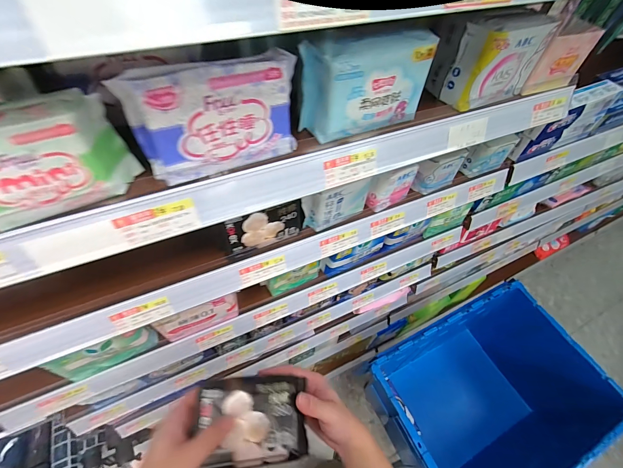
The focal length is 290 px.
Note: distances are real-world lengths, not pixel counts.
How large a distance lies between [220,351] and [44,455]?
1.895ft

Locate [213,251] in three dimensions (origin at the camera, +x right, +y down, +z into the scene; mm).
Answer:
(-142, 25, 421)

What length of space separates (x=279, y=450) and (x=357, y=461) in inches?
5.04

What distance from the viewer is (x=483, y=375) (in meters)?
1.243

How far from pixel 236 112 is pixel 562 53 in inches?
15.88

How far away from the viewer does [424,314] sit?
138.2cm

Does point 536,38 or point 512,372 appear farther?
point 512,372

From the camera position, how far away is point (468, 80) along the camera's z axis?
326 mm

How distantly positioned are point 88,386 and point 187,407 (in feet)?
0.732

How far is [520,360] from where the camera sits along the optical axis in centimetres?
107.2

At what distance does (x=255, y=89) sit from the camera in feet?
0.727

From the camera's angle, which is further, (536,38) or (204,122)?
(536,38)

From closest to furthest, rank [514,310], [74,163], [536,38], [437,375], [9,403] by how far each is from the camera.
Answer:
[74,163], [536,38], [9,403], [514,310], [437,375]

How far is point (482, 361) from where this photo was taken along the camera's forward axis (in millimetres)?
1226

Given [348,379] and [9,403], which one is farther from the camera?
[348,379]

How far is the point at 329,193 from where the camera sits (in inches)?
14.20

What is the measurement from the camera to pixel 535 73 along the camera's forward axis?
1.190ft

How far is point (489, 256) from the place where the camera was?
43.27 inches

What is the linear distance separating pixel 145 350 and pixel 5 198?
1.146 ft

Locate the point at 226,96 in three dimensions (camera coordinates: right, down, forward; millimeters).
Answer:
(-63, -102, 215)

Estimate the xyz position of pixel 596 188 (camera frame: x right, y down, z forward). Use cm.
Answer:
(100.4, -16.0, 102.7)

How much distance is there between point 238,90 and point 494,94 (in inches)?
12.27

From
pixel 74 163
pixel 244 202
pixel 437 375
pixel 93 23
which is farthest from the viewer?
pixel 437 375
